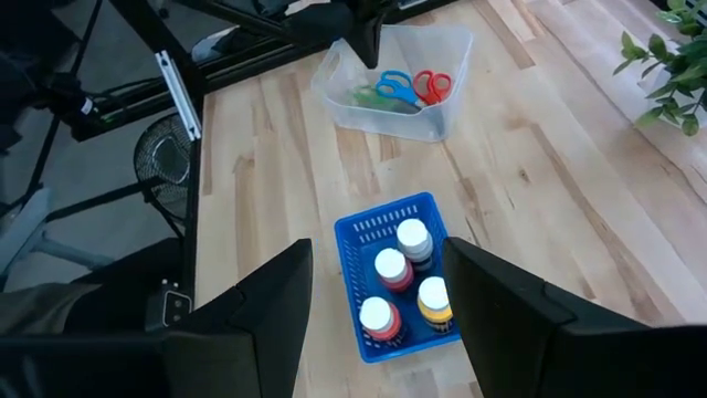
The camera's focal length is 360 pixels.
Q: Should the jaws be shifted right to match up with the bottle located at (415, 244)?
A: yes
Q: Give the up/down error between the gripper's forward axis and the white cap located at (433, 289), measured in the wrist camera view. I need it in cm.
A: down 12.1 centimeters
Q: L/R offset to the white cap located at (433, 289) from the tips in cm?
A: right 5.7 centimeters
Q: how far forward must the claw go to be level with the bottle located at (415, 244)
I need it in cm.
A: 19.2 centimeters
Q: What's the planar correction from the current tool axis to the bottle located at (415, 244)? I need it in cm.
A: right 4.7 centimeters, down 9.9 centimeters
